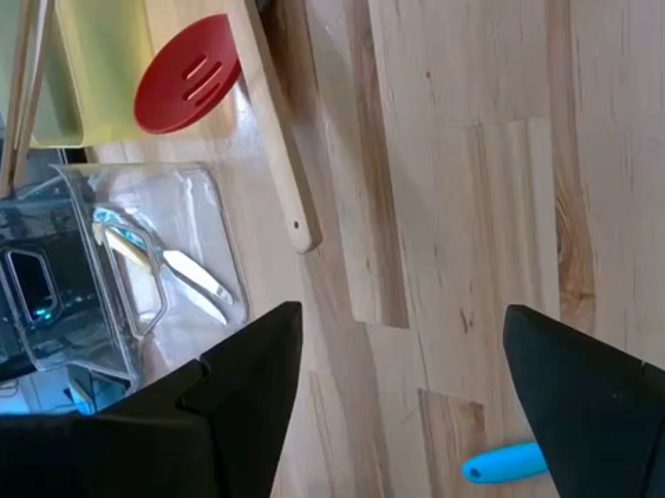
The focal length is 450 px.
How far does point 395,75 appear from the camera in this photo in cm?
23.4

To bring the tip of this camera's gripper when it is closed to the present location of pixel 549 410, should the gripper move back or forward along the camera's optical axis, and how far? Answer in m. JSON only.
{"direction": "back", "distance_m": 0.026}

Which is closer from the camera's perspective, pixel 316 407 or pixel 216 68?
pixel 216 68

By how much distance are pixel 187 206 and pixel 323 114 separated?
18.2 centimetres

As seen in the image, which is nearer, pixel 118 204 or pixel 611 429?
pixel 611 429

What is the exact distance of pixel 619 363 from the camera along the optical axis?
0.071 m

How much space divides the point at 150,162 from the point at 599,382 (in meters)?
0.428

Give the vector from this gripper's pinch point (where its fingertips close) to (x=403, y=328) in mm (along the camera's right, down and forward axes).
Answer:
(27, 29, 164)

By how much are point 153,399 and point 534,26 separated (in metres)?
0.199

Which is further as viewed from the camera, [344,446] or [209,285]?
[209,285]

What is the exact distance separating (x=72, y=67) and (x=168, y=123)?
231 mm

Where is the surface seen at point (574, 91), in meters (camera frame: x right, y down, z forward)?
(0.100, -0.065, 0.180)

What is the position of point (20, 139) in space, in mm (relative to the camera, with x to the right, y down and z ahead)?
(-285, -101, 427)

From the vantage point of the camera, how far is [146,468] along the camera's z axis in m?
0.047

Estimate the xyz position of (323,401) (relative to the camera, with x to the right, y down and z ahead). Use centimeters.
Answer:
(-0.6, 11.8, 34.4)

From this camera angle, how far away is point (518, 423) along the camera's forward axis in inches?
9.24

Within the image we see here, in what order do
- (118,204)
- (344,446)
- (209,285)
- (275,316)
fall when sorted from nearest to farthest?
(275,316) → (344,446) → (209,285) → (118,204)

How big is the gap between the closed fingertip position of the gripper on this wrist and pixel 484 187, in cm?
13.2

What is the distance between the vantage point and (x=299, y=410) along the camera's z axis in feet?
1.208

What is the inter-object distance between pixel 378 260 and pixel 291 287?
0.089 meters

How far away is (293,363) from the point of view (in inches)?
3.86

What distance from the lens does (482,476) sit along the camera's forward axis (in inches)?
9.84

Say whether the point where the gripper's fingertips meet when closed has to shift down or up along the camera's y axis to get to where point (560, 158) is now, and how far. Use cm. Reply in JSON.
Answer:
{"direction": "up", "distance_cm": 6.0}

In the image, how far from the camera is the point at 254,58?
0.263 metres

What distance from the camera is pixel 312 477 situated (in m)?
0.381

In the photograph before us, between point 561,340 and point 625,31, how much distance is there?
147mm

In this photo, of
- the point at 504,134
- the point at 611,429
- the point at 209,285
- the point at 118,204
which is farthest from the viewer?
the point at 118,204
